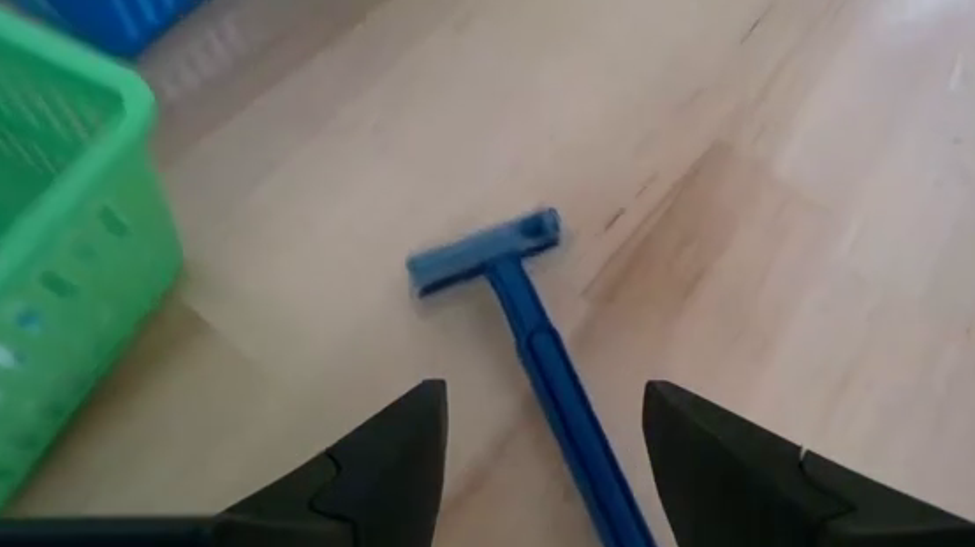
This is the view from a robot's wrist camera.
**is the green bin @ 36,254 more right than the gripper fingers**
no

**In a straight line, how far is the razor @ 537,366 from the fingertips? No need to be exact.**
approx. 2 centimeters

